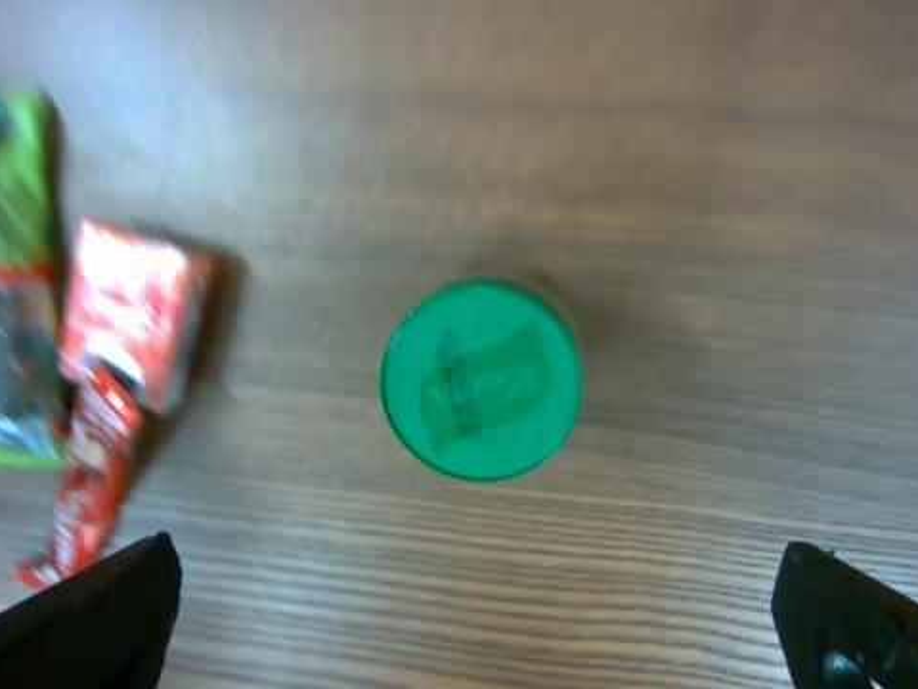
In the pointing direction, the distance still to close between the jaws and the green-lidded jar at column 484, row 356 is 10.1 centimetres.
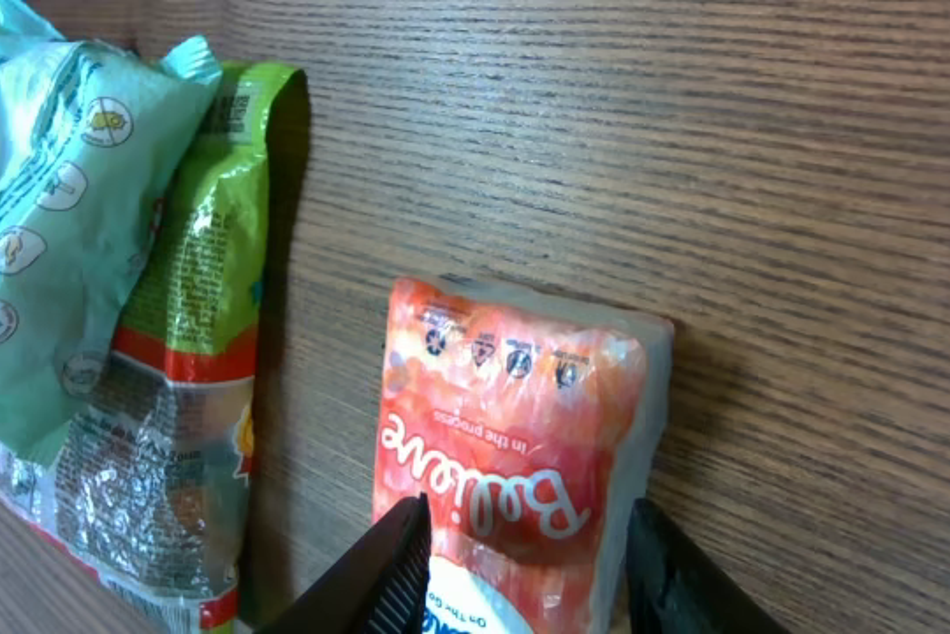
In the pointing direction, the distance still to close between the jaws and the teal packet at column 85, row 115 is 7.6 centimetres.
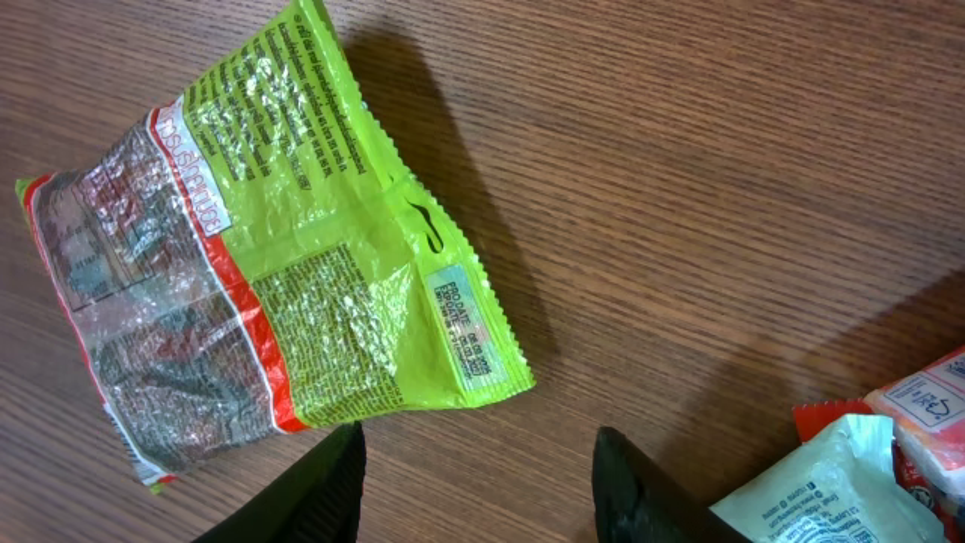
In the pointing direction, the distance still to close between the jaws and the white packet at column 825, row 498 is 1.7 centimetres.
